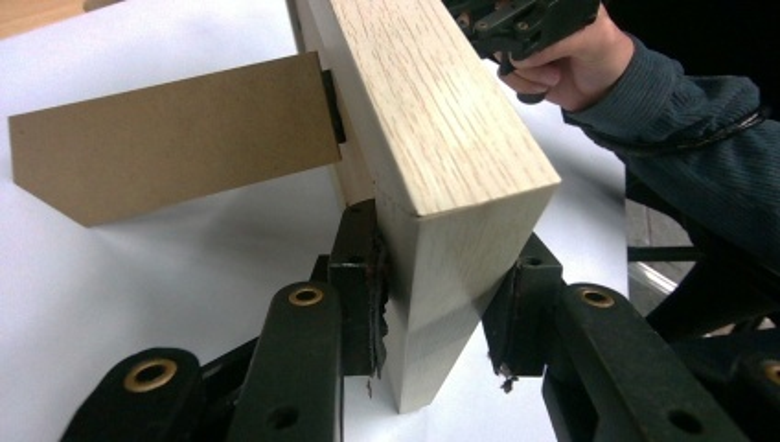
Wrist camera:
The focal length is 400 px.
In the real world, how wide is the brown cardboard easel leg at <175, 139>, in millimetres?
53 mm
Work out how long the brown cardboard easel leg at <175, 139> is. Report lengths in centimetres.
15.8 cm
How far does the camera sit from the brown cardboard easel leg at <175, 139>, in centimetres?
18.4 cm
